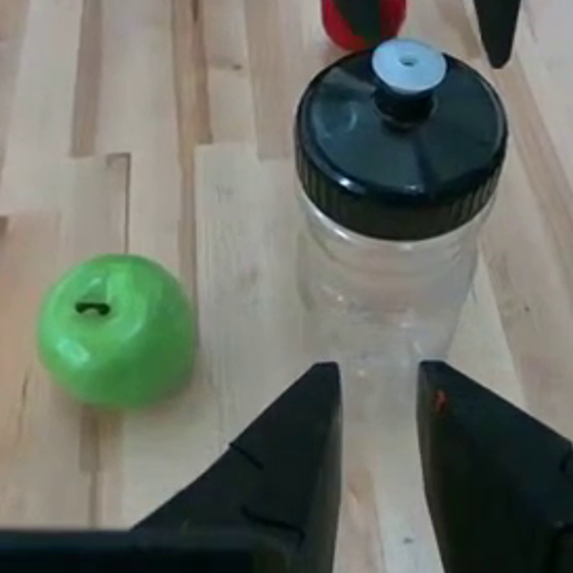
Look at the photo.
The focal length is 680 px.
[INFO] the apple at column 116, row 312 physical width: 76mm
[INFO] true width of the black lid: 63mm
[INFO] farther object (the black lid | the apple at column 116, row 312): the apple
